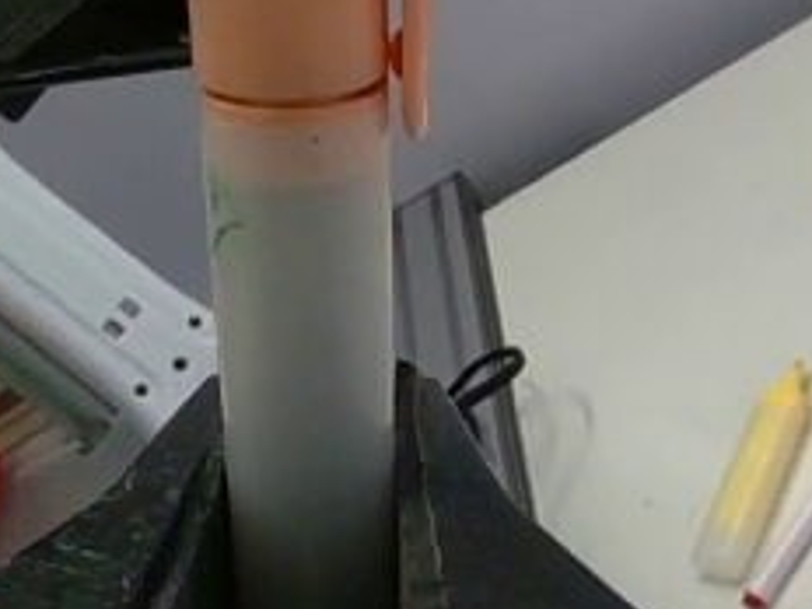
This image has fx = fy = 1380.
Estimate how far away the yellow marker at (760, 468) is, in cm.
60.1
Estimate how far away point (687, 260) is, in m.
0.696
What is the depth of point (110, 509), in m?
0.100
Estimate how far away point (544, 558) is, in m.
0.090
